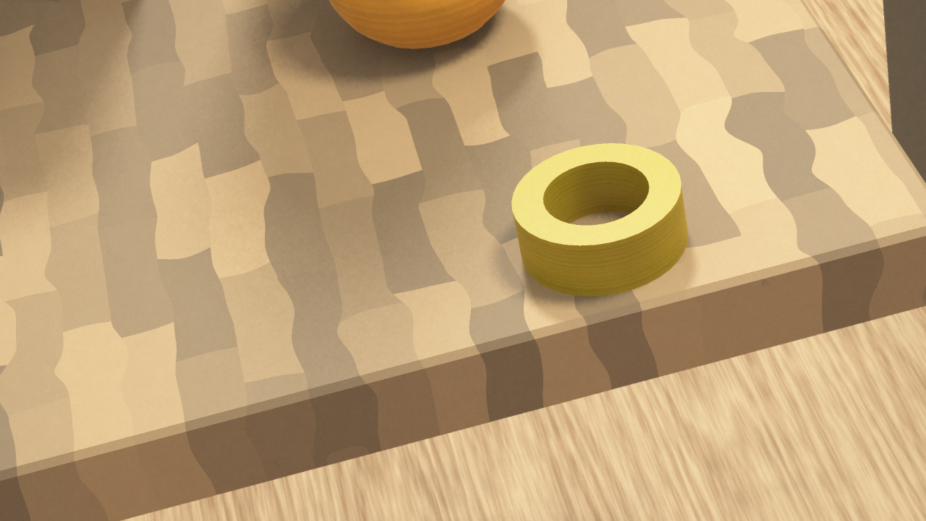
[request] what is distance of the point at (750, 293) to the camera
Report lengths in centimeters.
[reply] 67.0 centimetres
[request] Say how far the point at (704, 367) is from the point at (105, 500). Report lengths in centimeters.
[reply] 114.9 centimetres
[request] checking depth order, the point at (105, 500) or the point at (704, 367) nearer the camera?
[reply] The point at (105, 500)
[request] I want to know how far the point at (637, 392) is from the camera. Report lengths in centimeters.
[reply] 176.8 centimetres
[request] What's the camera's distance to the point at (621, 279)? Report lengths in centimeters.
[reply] 66.8 centimetres
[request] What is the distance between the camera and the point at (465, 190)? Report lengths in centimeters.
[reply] 72.6 centimetres
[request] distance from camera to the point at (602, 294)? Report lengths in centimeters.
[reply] 67.1 centimetres
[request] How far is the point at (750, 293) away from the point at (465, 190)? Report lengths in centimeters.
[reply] 10.6 centimetres
